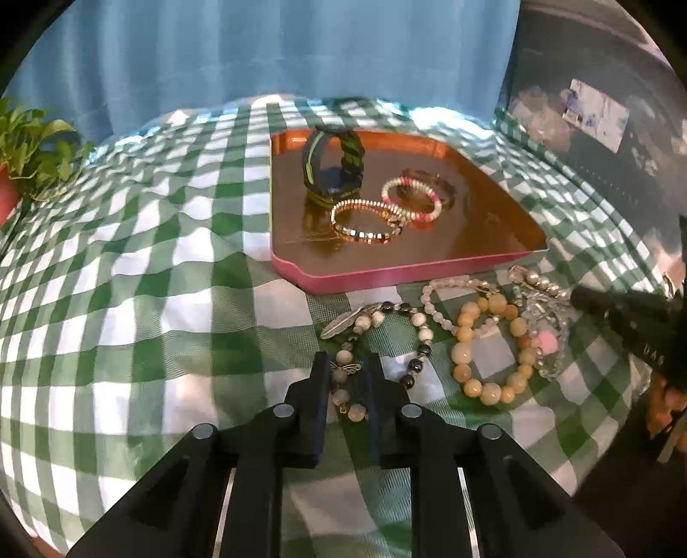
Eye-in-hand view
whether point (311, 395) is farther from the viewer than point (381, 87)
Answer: No.
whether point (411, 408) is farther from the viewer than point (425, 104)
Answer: No.
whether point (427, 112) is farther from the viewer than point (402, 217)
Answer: Yes.
